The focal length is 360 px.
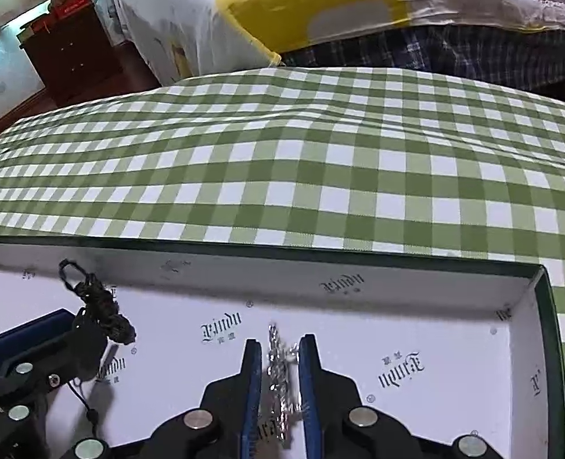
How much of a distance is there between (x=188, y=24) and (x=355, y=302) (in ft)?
1.31

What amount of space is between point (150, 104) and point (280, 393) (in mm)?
285

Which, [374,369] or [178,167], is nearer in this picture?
[374,369]

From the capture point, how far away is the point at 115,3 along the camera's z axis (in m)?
1.41

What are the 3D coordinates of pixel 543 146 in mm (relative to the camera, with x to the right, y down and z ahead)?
(204, -71, 219)

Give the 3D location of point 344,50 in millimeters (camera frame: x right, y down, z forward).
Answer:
(70, -205, 364)

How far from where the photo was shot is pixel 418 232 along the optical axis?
6.52 inches

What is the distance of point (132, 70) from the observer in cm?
172.6

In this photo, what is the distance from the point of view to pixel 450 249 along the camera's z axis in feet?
0.52

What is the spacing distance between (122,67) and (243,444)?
2.21 metres

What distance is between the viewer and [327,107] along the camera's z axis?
0.26 meters

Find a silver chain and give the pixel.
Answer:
(281, 387)

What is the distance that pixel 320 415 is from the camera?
75 mm

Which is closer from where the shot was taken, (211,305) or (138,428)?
(138,428)

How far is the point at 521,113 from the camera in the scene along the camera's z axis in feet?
0.81

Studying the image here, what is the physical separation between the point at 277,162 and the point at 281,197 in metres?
0.02

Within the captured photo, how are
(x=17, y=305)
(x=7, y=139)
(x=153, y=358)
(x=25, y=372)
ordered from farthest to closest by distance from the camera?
1. (x=7, y=139)
2. (x=17, y=305)
3. (x=153, y=358)
4. (x=25, y=372)

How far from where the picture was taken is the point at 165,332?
0.15m
